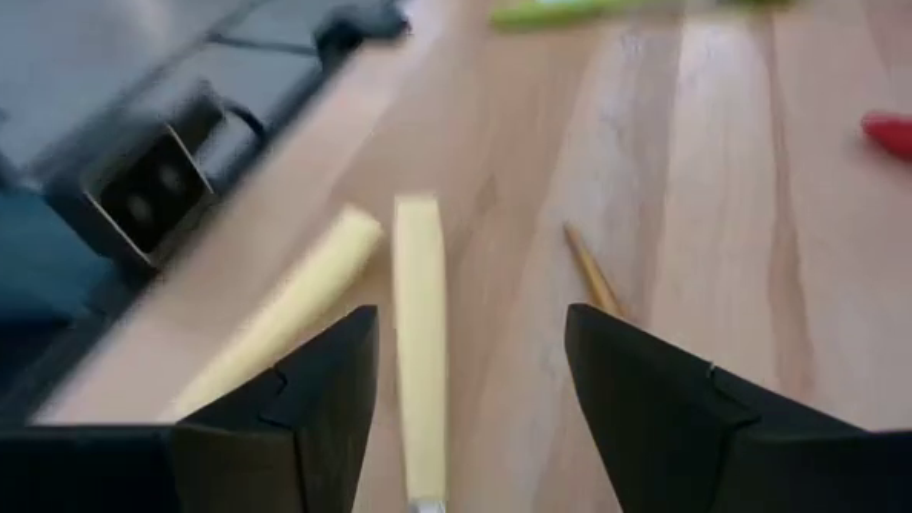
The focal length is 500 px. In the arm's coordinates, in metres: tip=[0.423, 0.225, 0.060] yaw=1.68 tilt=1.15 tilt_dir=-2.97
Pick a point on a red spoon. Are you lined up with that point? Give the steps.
Red spoon: at (886, 126)
Spot straight below the gripper: (486, 438)
Error right in the picture ≈ 0.179 m
Error up in the picture ≈ 0.115 m
Picture right, in the arm's axes = (cos(yaw), sin(yaw)) = (cos(1.68), sin(1.68)) = (-0.109, 0.994)
Picture up, in the arm's axes = (-sin(yaw), cos(yaw)) = (-0.994, -0.109)
Move = error right × picture right + error up × picture up = 0.179 × (-0.109, 0.994) + 0.115 × (-0.994, -0.109) = (-0.134, 0.165) m
Target = tip + move = (0.423, 0.225) + (-0.134, 0.165) = (0.289, 0.390) m
Length of the move = √((-0.134)² + 0.165²) = 0.213 m
Lined up (within 0.02 m)? 0.213 ≥ 0.02, so no
